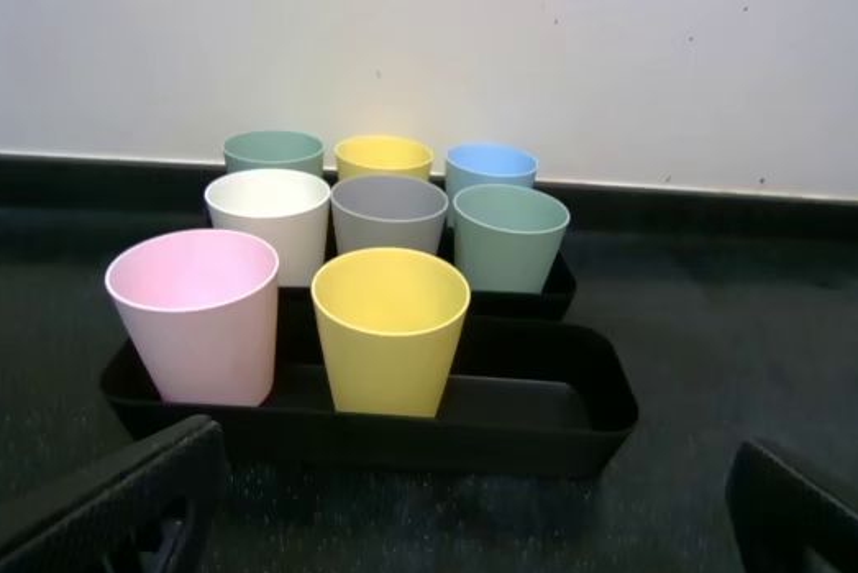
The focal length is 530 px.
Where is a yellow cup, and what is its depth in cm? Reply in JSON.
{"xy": [389, 293], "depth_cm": 30.7}
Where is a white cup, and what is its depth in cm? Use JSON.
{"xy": [266, 202], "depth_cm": 38.4}
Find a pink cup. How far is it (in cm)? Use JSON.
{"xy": [189, 281], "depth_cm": 30.0}
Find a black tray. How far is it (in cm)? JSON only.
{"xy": [538, 411], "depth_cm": 33.0}
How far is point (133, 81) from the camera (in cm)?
47.5
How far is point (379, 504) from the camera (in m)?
0.264
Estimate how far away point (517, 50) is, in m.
0.499
